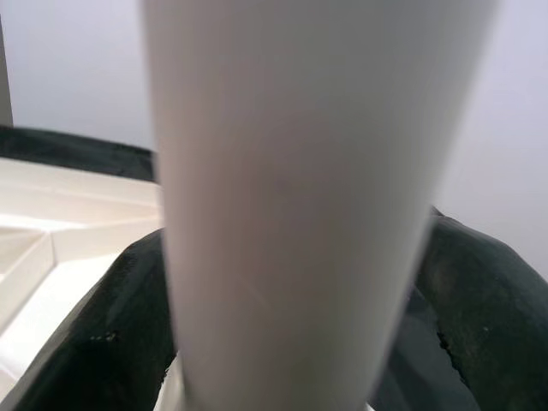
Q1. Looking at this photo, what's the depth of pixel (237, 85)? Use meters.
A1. 0.045 meters

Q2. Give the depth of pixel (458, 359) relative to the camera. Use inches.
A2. 2.7 inches

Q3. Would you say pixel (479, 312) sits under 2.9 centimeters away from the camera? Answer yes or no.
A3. No

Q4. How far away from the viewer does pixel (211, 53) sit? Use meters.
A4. 0.044 meters

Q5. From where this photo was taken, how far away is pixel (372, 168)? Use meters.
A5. 0.050 meters

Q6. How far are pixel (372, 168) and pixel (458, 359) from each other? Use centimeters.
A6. 4.7 centimeters

